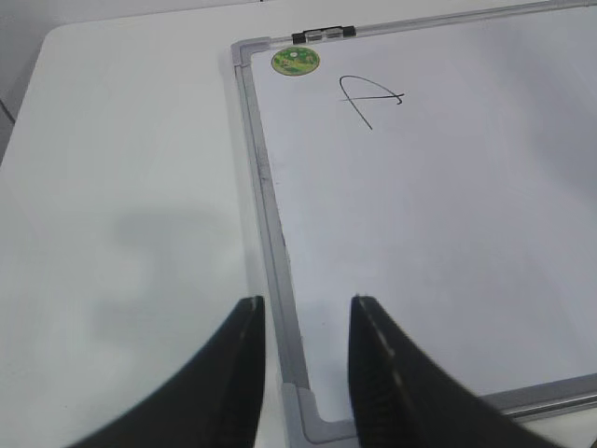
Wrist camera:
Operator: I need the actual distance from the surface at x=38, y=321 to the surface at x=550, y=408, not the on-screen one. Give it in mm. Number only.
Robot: 356
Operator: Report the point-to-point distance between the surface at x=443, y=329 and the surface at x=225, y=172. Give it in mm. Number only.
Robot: 236
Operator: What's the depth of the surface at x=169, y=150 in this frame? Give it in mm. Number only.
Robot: 457
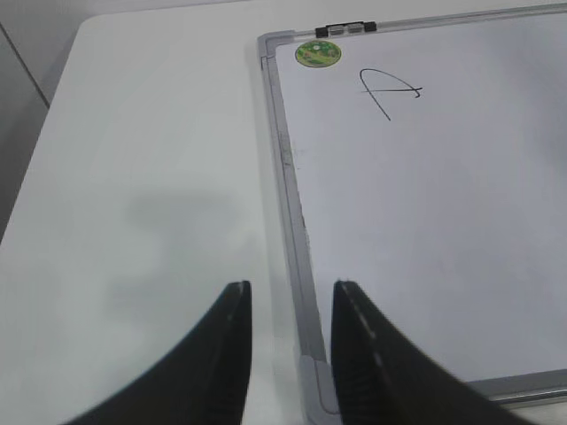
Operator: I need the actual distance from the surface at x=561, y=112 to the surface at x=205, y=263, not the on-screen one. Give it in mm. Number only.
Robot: 397
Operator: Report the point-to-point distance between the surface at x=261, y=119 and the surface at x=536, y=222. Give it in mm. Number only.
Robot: 281
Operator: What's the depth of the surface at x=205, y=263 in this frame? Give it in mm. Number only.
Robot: 360
